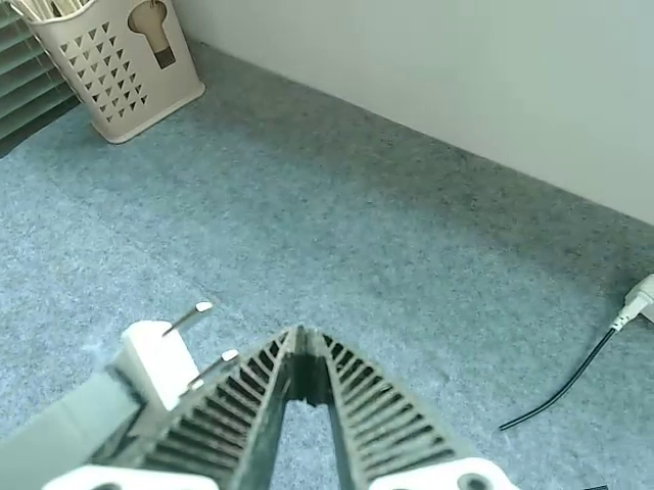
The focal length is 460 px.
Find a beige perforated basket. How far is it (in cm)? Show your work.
Location: (119, 61)
Edge pixels: (70, 85), (177, 19)
Apparent size = sqrt((177 - 70)^2 + (85 - 19)^2) = 126 px
Real size: about 14.0 cm
Depth = focal length * real size / apparent size = 460 * 14.0 / 126 = 51.1 cm
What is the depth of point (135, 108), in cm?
55.9
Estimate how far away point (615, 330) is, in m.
0.373
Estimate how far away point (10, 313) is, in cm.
44.1
